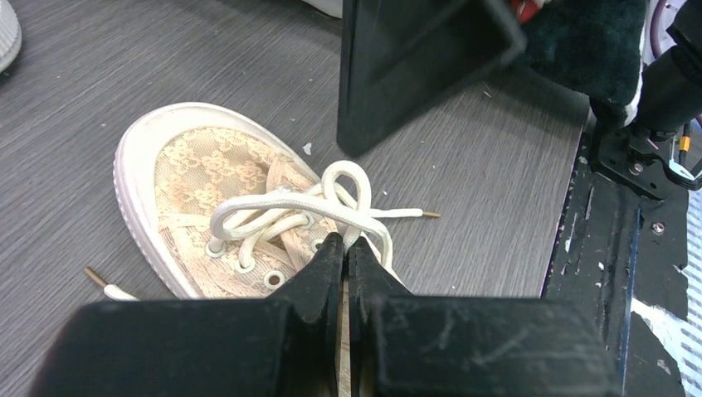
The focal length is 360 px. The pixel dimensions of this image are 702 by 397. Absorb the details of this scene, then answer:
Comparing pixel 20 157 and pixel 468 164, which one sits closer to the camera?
pixel 20 157

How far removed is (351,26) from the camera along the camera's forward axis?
0.126m

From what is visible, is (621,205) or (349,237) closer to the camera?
(349,237)

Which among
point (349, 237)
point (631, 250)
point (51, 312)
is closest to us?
point (349, 237)

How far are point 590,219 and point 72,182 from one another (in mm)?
366

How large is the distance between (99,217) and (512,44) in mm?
220

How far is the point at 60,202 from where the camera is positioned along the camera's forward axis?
0.199 m

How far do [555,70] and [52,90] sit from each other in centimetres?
35.4

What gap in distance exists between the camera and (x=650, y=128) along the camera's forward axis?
1.094 ft

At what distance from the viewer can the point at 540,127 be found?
0.329 metres

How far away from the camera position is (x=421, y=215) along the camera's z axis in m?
0.251

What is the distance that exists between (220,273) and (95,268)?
0.087m

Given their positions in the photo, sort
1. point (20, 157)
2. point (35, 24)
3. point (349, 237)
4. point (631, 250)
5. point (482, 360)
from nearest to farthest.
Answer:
point (482, 360), point (349, 237), point (20, 157), point (35, 24), point (631, 250)

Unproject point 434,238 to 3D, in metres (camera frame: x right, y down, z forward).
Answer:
(0.057, 0.027, 0.245)

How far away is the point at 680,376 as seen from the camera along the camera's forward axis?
0.772ft

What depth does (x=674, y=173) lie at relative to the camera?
32.4cm

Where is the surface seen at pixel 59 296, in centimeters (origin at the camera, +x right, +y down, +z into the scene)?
(-14.6, 4.9, 17.7)

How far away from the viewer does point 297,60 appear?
0.964 ft

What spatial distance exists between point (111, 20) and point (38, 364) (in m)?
0.238

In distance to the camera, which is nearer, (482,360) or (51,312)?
(482,360)

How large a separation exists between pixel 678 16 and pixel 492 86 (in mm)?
146

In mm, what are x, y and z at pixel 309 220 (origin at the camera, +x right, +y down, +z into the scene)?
(-19, 11, 169)

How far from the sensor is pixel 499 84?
344 millimetres
